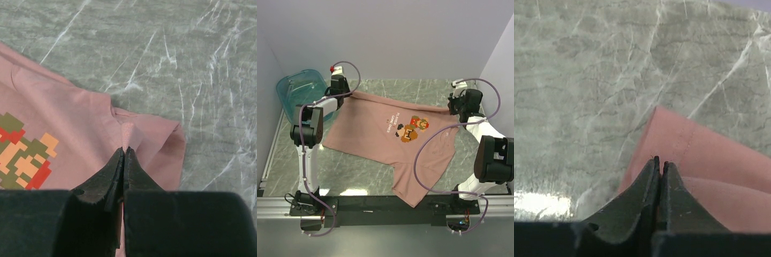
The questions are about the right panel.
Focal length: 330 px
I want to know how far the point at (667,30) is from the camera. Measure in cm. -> Close to 22.4 centimetres.
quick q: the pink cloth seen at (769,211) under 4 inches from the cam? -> nope
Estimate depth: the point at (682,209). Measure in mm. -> Its depth is about 89 millimetres.
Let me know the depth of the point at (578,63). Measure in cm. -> That's 21.1 centimetres.
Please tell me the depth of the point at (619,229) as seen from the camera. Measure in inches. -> About 3.0 inches from the camera.
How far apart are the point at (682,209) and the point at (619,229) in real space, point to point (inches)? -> Around 0.8 inches, point to point.
